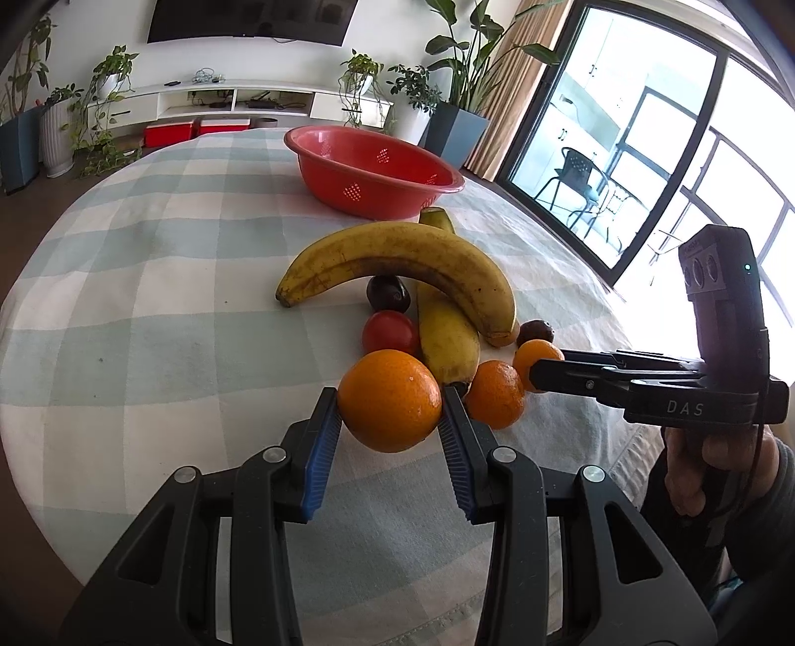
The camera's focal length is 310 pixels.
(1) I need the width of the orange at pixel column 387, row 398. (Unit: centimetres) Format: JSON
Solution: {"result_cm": 3.6}
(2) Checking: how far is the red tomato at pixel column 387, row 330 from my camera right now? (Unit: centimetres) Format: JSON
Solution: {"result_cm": 16.3}
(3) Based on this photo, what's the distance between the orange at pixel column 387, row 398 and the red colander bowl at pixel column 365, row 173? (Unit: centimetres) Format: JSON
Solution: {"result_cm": 18.8}
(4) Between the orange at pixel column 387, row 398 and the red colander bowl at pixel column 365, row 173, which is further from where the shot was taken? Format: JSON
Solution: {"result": "red colander bowl"}
